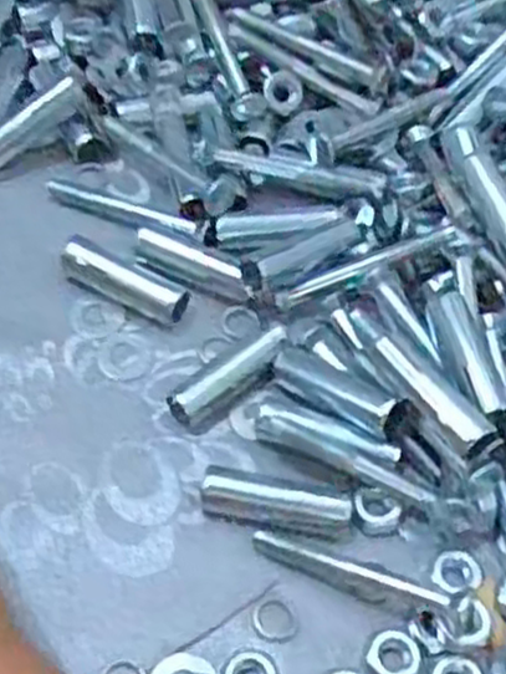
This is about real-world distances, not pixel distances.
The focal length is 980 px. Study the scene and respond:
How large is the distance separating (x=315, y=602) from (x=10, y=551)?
0.256ft

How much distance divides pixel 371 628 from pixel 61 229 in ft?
0.492

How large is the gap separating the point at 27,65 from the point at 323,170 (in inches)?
4.25

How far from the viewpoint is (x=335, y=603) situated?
24.2 cm

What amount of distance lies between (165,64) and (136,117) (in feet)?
0.069

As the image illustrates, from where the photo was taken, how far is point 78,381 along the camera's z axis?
0.278 m

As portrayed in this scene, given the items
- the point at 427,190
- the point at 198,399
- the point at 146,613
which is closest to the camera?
the point at 146,613

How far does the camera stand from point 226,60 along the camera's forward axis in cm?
33.6

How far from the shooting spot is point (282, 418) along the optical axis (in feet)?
0.870

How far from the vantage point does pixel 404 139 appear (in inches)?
12.83

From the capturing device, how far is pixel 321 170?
12.42 inches

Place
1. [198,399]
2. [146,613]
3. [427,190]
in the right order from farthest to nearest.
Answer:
[427,190] > [198,399] > [146,613]

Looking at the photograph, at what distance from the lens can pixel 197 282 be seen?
292mm

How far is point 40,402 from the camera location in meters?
0.273

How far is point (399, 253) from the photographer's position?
0.939 feet

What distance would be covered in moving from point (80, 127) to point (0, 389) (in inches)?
3.71

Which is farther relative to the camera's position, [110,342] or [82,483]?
[110,342]

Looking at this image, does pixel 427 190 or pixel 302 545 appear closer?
pixel 302 545

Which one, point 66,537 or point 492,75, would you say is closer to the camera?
point 66,537

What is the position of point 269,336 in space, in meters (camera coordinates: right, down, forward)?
(0.004, 0.000, 0.279)

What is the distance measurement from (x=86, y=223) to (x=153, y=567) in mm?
112

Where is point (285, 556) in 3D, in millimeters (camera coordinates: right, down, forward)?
(8, 56, 247)

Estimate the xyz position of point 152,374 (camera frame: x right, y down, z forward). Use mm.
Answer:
(-29, 11, 279)
